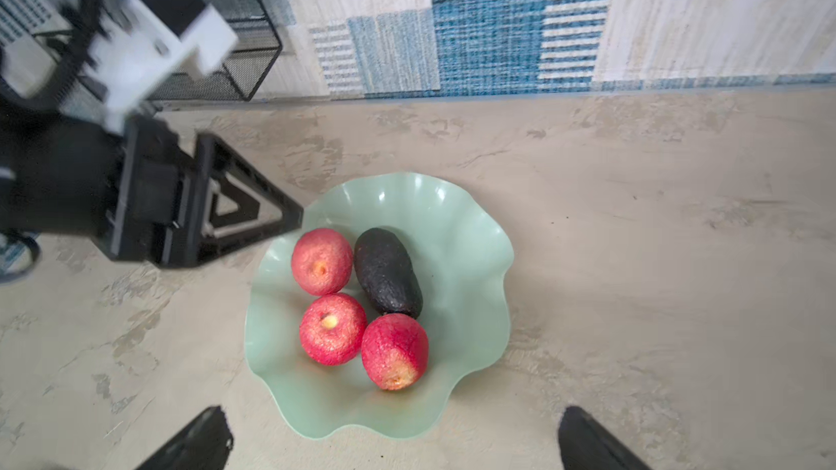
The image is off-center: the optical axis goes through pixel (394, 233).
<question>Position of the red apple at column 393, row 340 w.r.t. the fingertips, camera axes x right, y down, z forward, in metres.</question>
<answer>(0.001, 0.023, 0.163)</answer>
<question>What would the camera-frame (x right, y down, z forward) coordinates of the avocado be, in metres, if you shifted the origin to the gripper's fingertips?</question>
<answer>(-0.008, -0.027, 0.206)</answer>
